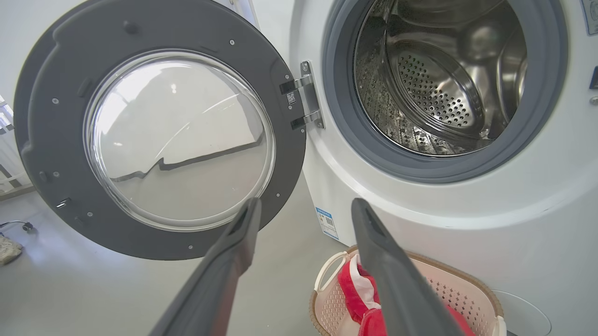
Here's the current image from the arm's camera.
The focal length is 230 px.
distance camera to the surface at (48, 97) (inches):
11
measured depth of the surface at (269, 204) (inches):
18
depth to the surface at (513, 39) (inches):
16
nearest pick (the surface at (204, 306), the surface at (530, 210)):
surface at (204, 306)
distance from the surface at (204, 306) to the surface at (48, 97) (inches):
15
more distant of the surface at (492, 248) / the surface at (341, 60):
surface at (341, 60)
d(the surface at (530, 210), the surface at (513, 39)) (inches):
14
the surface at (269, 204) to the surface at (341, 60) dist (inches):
12
